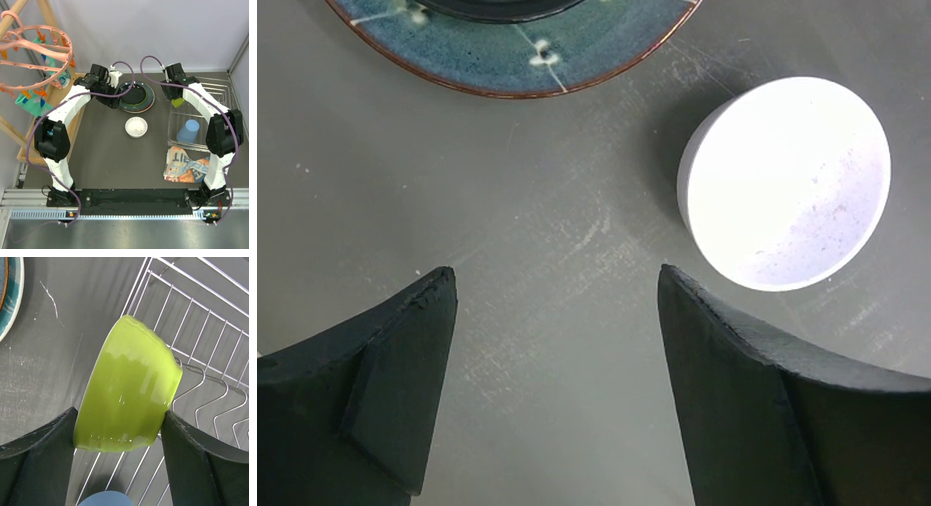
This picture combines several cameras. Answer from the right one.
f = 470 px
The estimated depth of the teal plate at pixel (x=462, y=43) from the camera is 22.6 cm.
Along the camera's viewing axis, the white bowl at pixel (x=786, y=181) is 28.9 cm out.
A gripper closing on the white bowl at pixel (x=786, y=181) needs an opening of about 11.1 cm.
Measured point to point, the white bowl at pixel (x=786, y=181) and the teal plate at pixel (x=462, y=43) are 20.8 cm apart.
